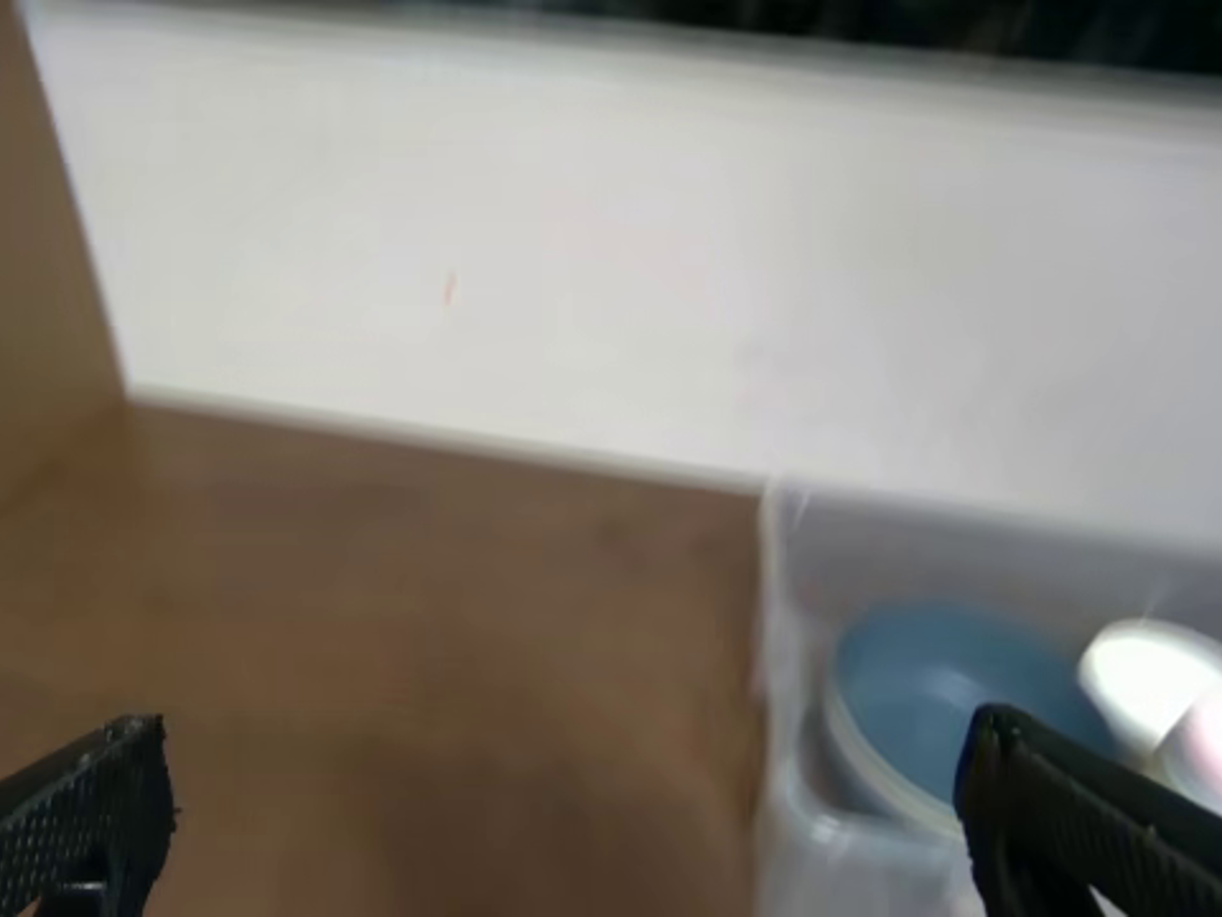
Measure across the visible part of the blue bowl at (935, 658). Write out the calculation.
Real span ≈ 16.5 cm
Edge pixels: (828, 761), (1057, 654)
Apparent span = √((1057 − 828)² + (761 − 654)²) = 253 px
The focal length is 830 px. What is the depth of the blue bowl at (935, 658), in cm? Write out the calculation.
Depth = focal length × real span ÷ apparent span = 830 × 16.5 ÷ 253 = 54.1 cm
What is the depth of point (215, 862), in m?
0.485
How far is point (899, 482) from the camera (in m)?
0.769
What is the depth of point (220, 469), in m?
0.793
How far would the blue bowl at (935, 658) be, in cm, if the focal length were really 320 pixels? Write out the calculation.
Depth = focal length × real span ÷ apparent span = 320 × 16.5 ÷ 253 = 20.9 cm
